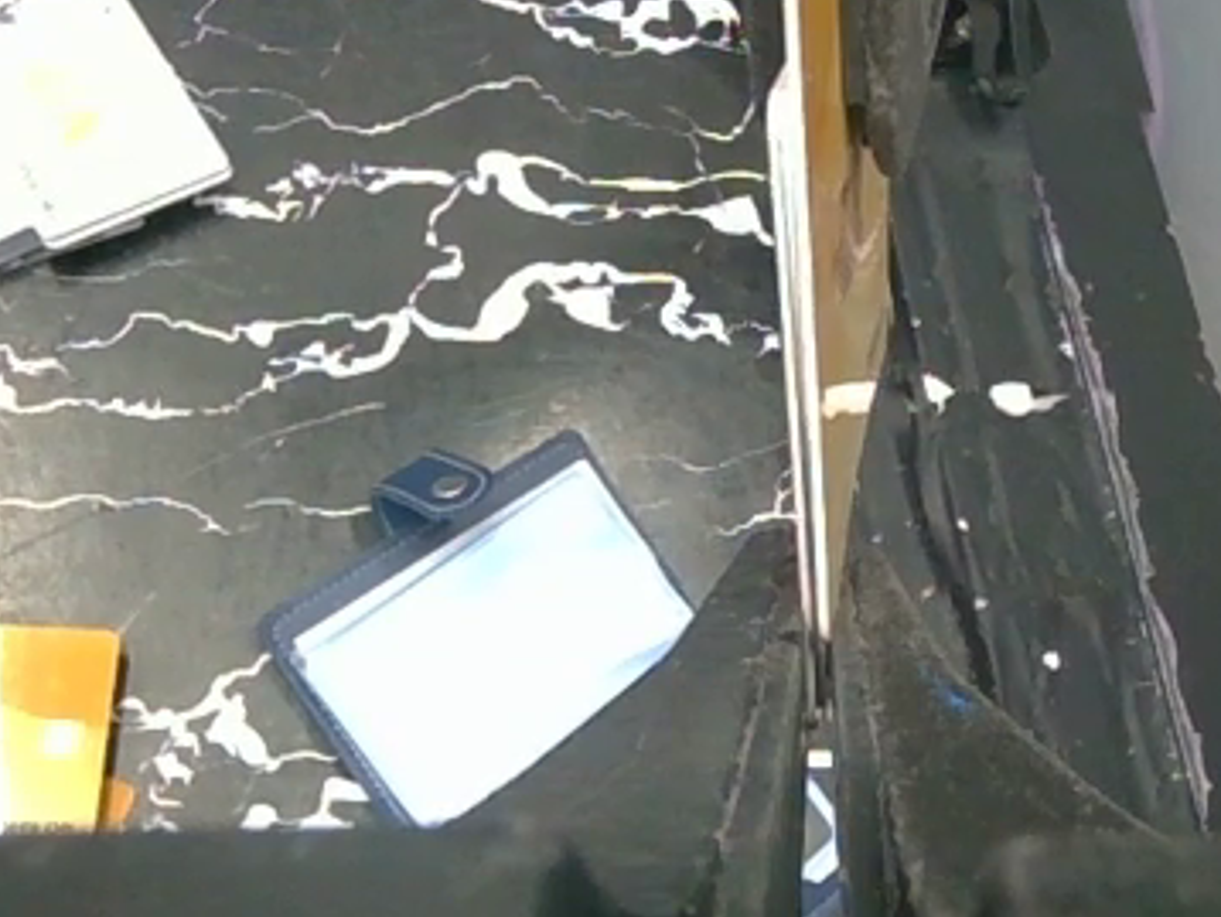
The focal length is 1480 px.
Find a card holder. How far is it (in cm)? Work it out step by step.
Pixel: (465, 642)
Edges: (315, 727), (619, 502)
Apparent span = sqrt((619 - 315)**2 + (727 - 502)**2) = 378 px
Actual span ~ 10.2 cm
Distance from the camera = focal length * actual span / apparent span = 1480 * 10.2 / 378 = 39.9 cm
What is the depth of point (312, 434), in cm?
41.6
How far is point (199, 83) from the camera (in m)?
0.44
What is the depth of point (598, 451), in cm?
44.7
